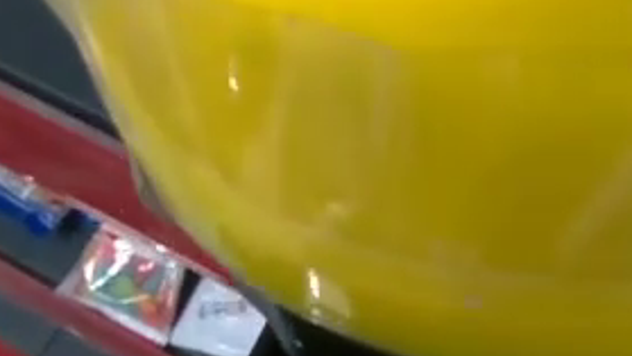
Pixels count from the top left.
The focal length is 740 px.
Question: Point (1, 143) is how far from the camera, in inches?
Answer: 15.0 in.

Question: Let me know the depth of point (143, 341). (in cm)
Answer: 74.3 cm.

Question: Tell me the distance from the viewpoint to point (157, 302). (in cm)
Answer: 74.4 cm.

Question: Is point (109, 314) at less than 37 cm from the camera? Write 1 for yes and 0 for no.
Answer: 0

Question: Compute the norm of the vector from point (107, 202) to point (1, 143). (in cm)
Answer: 6.5 cm.

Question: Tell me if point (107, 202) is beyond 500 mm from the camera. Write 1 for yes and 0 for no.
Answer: 0

